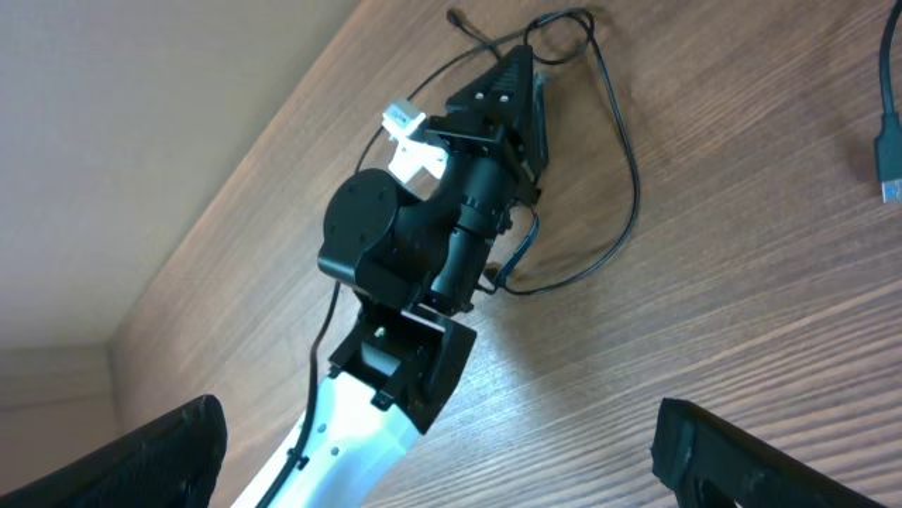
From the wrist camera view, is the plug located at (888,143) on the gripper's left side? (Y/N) N
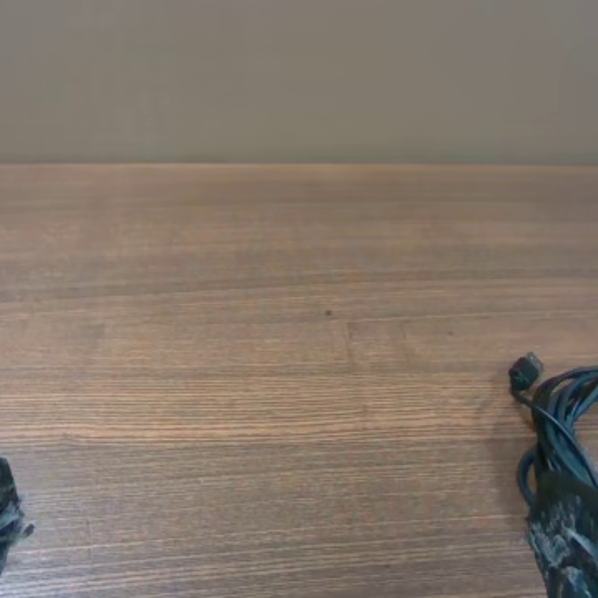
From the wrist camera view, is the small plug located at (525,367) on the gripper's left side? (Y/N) N
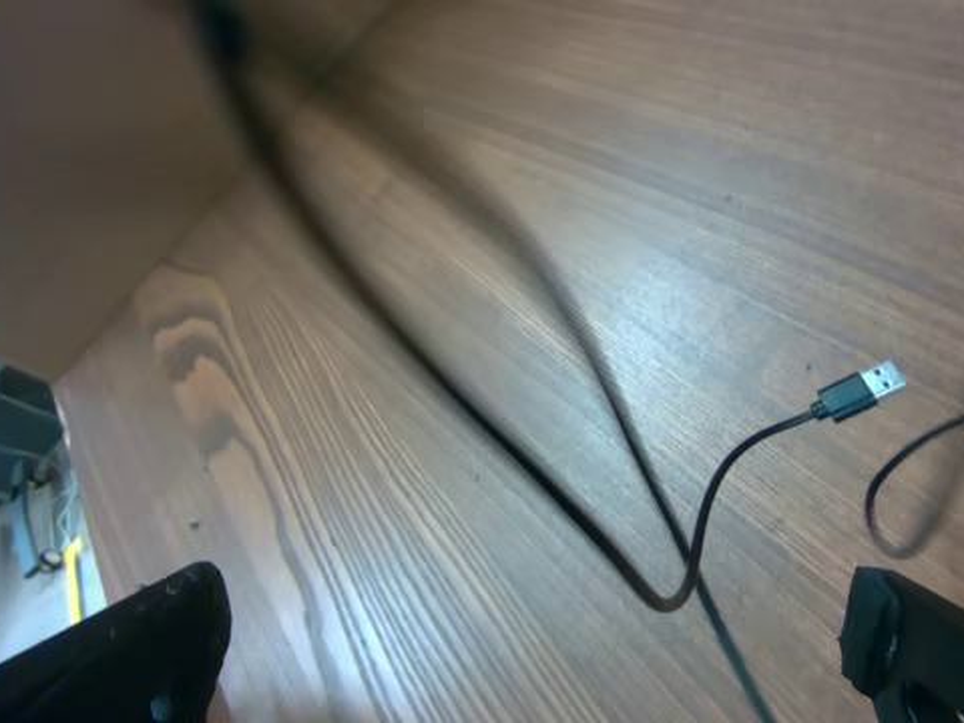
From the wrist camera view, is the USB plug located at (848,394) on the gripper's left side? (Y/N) N
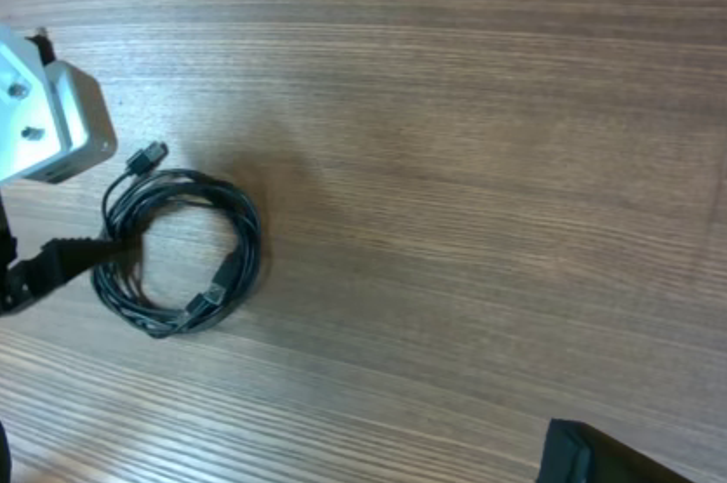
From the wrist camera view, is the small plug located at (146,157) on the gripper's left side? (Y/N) Y
